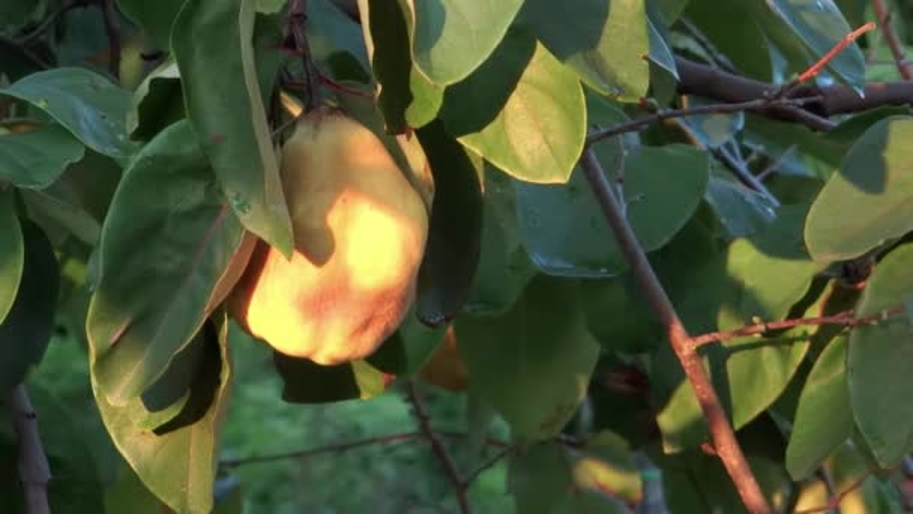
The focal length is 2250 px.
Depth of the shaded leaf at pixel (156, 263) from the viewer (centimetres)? 73.4
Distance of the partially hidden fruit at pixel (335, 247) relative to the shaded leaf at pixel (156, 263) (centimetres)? 5.9
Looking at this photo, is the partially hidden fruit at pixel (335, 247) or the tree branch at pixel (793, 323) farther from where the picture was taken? tree branch
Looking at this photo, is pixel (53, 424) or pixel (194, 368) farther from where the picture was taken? pixel (53, 424)
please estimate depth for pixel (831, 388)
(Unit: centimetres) 93.0
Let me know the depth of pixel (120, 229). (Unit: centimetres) 73.0
